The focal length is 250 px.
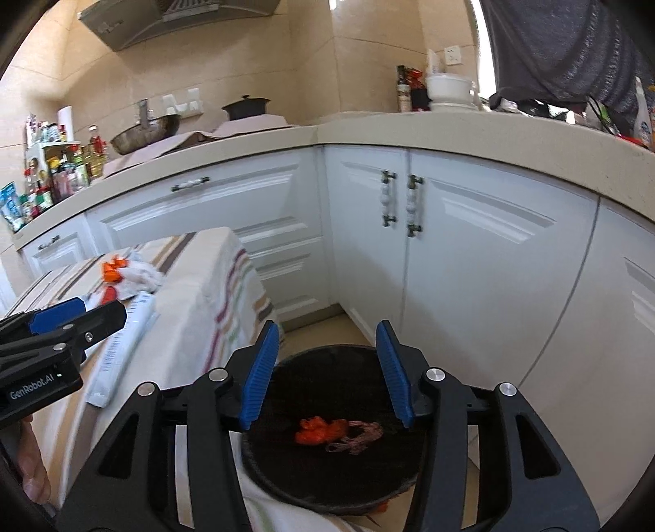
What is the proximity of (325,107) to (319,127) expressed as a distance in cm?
27.8

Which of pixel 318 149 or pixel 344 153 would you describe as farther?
pixel 318 149

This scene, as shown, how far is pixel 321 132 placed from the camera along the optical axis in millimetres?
669

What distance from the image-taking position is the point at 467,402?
64 mm

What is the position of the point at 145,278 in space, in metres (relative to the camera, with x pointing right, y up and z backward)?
(-0.227, -0.017, -0.254)

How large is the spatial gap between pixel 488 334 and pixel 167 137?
1.110m

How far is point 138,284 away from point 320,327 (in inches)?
33.05

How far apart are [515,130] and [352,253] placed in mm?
609

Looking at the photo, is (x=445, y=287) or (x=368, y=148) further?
(x=368, y=148)

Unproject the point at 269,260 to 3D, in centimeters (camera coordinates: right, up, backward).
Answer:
(-19.7, 1.3, -84.1)

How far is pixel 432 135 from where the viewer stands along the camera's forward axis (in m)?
0.319

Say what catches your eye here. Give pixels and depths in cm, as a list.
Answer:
- beige counter (450, 131): 28.4 cm
- red plastic bag (317, 430): 36.4 cm
- black round bin (328, 471): 29.4 cm
- checked ribbon (360, 438): 34.7 cm

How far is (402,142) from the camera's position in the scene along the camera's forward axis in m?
0.392

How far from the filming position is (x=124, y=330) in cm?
16.9

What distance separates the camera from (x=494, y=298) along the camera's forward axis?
32.4 cm

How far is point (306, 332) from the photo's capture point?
1014 mm

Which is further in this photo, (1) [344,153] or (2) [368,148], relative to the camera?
(1) [344,153]

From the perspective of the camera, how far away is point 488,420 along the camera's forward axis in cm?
6.0
